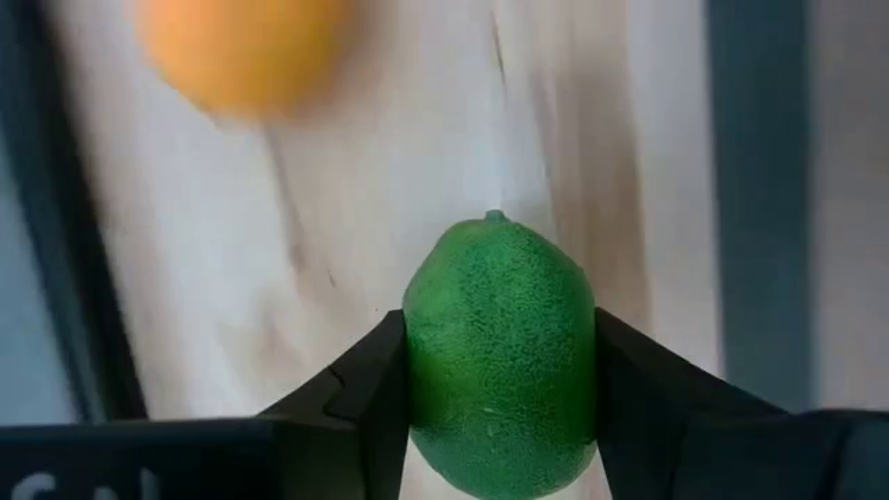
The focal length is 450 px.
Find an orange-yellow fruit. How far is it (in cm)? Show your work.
Location: (245, 53)
Opposite edges: (152, 59), (336, 59)
Apparent span = 336 - 152 = 184 px
Real span ≈ 5.4 cm
Depth = focal length * real span / apparent span = 450 * 5.4 / 184 = 13.2 cm
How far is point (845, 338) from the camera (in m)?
0.136
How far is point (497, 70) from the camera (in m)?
0.153
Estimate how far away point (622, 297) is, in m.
0.153
